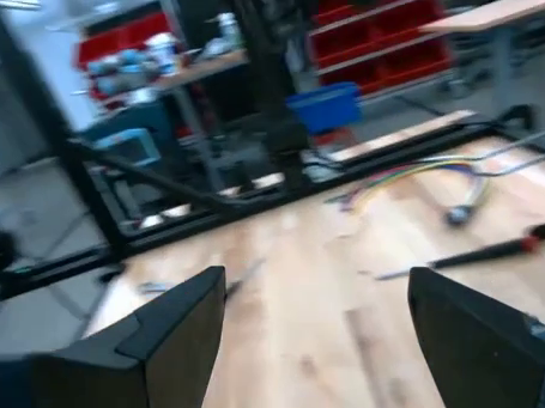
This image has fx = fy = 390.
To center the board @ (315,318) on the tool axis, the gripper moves 2.7 cm to the right and 20.8 cm down.
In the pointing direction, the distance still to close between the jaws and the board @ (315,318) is 26.7 cm.
